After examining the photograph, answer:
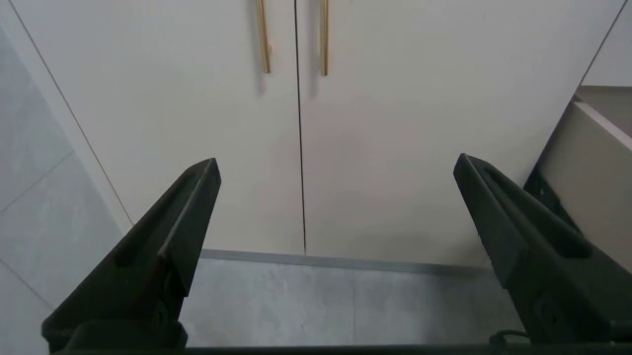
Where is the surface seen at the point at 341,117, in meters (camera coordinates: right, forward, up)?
(0.041, 0.529, 0.104)

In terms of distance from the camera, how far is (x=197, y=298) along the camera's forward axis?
82.4 cm

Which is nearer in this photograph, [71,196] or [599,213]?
[599,213]

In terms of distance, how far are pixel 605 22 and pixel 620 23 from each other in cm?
1.9

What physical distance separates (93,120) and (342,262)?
2.173 feet

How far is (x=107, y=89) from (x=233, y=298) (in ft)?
1.87

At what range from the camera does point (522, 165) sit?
1.860ft

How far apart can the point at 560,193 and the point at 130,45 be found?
0.72m

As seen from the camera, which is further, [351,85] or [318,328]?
[318,328]

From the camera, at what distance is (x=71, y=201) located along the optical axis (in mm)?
601

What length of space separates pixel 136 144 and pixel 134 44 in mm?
192

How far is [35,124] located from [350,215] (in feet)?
1.94

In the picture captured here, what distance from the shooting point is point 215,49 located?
0.46m

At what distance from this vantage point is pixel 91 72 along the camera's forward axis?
49.5 cm

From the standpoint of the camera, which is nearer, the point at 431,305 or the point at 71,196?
the point at 71,196

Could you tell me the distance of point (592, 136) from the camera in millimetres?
463

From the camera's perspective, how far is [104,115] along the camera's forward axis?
0.55 meters

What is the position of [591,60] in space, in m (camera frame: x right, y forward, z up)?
(0.387, 0.441, 0.169)

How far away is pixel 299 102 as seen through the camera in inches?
20.36

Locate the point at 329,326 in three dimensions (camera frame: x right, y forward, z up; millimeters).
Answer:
(31, 775, -359)

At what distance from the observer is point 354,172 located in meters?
0.60

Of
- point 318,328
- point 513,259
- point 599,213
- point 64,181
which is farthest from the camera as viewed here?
point 318,328

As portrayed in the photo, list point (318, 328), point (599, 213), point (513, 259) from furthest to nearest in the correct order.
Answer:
point (318, 328) > point (599, 213) > point (513, 259)
